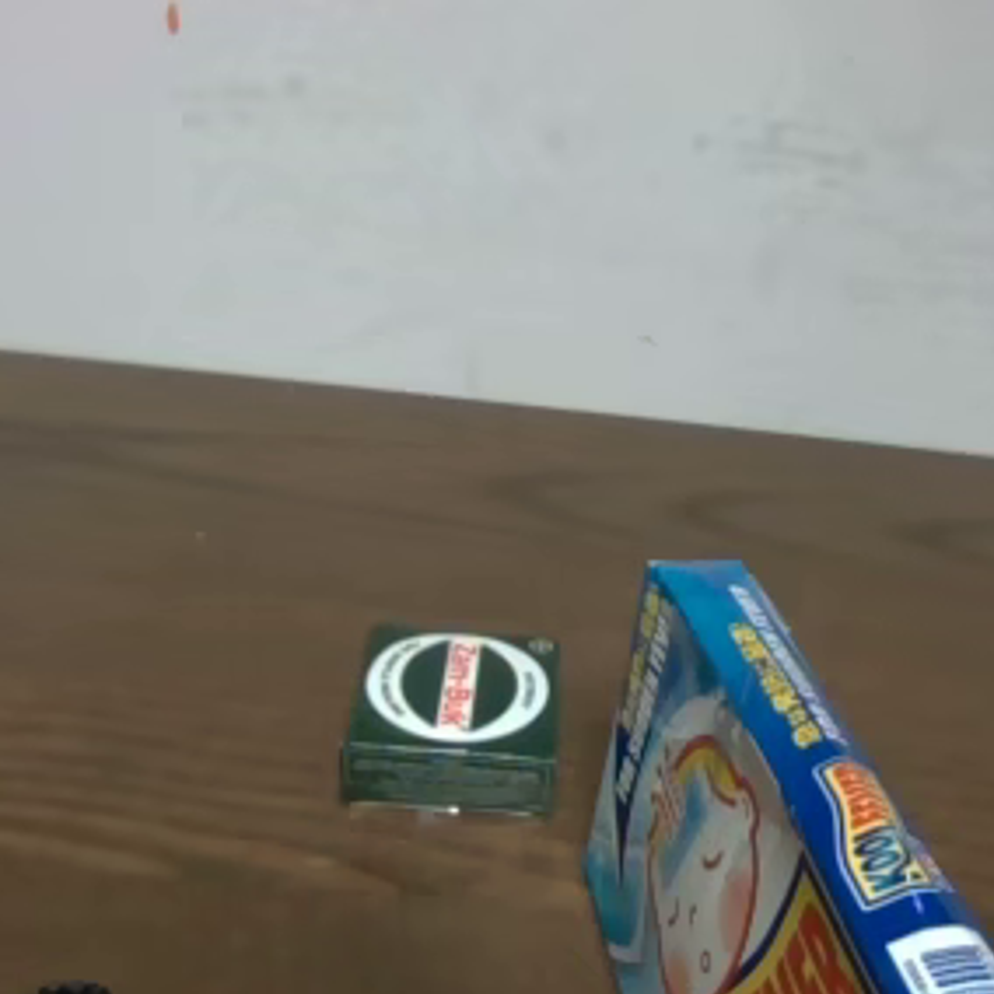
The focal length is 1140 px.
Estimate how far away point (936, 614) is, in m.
0.470
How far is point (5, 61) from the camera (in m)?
0.499
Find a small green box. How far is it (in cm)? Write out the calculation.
Location: (456, 722)
Edge pixels: (356, 711), (555, 729)
Apparent size = √((555 − 356)² + (729 − 711)²) = 200 px
Actual size ≈ 5.9 cm
Distance from the camera = focal length × actual size / apparent size = 1140 × 5.9 / 200 = 33.6 cm
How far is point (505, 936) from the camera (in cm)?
30.6
